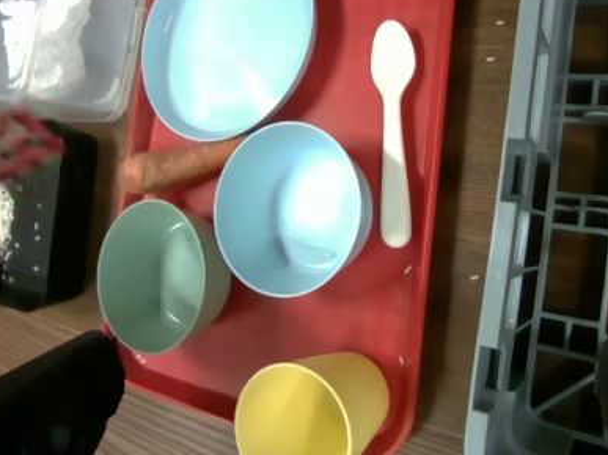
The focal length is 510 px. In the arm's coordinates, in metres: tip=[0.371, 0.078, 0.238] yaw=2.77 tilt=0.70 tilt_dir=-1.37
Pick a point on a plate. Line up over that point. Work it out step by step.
Plate: at (230, 29)
Going straight down, the gripper lands at: (495, 292)
Error right in the image ≈ -0.237 m
Error up in the image ≈ 0.207 m
Image right, in the arm's axes = (cos(yaw), sin(yaw)) = (cos(2.77), sin(2.77)) = (-0.932, 0.363)
Image up, in the arm's axes = (-sin(yaw), cos(yaw)) = (-0.363, -0.932)
Move = error right × image right + error up × image up = -0.237 × (-0.932, 0.363) + 0.207 × (-0.363, -0.932) = (0.146, -0.279) m
Target = tip + move = (0.371, 0.078) + (0.146, -0.279) = (0.517, -0.201) m
Distance to move = √(0.146² + (-0.279)²) = 0.315 m
Lined up already (within 0.02 m)? 0.315 ≥ 0.02, so no
